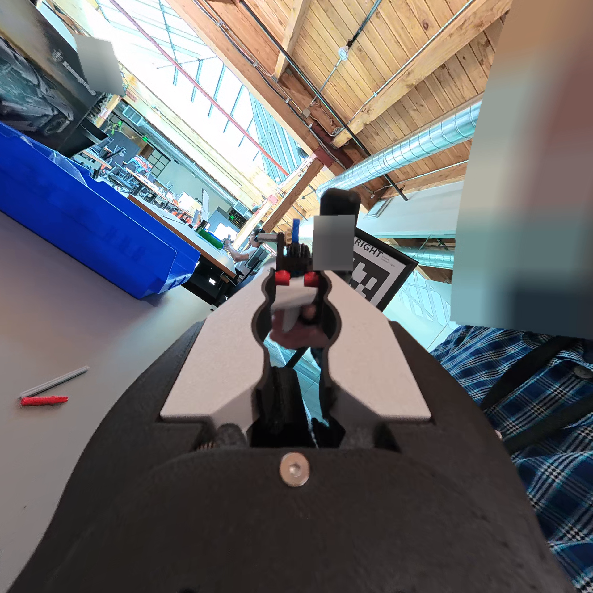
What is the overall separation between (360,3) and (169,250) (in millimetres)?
3457

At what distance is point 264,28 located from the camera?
2.697 meters

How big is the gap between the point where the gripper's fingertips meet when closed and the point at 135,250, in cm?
34.5

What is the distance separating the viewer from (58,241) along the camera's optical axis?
0.369 meters

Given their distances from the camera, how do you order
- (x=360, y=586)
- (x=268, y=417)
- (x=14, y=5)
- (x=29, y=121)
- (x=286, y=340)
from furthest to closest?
(x=29, y=121) → (x=14, y=5) → (x=286, y=340) → (x=268, y=417) → (x=360, y=586)

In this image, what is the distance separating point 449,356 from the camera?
1.105 feet

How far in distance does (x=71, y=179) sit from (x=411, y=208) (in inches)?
149.49

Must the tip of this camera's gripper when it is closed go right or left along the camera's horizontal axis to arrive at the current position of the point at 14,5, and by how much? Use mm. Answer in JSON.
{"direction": "left", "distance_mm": 391}

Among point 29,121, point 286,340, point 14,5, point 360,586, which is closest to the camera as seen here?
point 360,586

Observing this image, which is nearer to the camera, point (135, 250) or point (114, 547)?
point (114, 547)

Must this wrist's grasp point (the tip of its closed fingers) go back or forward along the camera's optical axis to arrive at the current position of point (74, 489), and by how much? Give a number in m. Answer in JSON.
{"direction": "back", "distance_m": 0.102}

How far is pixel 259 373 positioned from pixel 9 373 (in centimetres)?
21.6

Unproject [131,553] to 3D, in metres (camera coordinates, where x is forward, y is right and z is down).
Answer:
(0.039, -0.026, 0.041)

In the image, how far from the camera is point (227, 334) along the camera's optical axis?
0.088 metres

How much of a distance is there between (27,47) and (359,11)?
10.884 feet

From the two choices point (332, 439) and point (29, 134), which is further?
point (29, 134)

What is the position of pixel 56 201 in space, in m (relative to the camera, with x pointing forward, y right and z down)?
(0.356, -0.343, -0.135)

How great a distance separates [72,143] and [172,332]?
2375mm

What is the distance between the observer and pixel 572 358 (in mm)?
213

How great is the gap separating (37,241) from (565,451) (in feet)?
2.016

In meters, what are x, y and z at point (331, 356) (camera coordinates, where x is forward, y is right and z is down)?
(0.079, 0.011, 0.019)

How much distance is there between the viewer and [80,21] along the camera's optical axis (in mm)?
4471

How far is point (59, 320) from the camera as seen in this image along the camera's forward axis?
9.79 inches

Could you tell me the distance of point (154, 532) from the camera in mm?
41

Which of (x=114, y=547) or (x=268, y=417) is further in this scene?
(x=268, y=417)

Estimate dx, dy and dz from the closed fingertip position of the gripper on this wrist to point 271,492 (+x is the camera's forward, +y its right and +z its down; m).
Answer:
(-0.106, -0.005, 0.052)

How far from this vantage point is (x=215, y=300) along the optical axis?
203.5 cm
